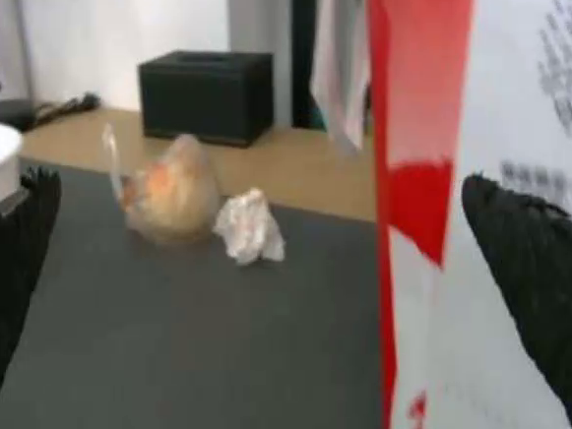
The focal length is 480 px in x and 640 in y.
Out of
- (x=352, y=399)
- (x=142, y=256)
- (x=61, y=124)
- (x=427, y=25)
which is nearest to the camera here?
(x=427, y=25)

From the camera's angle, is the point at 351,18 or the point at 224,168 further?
the point at 224,168

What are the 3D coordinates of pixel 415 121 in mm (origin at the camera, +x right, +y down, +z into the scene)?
(52, -29, 204)

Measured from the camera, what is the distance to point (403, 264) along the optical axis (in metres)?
0.217

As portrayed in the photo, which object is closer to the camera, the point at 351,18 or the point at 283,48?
the point at 351,18

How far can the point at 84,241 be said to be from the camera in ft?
1.664

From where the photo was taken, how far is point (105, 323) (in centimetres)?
39.6

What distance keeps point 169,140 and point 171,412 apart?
0.527 meters

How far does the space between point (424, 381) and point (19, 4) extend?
1.125m

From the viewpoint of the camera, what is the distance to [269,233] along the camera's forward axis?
0.483m

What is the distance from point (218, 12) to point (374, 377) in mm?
631

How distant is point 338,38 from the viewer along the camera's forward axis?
0.283m

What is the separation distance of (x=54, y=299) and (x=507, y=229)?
408 millimetres

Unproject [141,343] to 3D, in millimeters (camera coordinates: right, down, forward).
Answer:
(-116, 78, 377)

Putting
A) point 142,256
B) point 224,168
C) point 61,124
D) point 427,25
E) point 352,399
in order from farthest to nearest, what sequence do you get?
point 61,124
point 224,168
point 142,256
point 352,399
point 427,25

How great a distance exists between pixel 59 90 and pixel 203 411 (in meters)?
0.914

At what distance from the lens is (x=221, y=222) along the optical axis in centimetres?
47.9

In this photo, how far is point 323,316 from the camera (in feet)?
1.345

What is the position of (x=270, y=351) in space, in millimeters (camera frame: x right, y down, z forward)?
(-13, 79, 375)

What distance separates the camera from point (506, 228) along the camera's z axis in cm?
11.0

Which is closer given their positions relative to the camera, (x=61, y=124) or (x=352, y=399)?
(x=352, y=399)

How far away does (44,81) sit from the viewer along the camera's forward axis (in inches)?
41.53

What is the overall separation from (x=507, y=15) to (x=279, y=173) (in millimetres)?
507
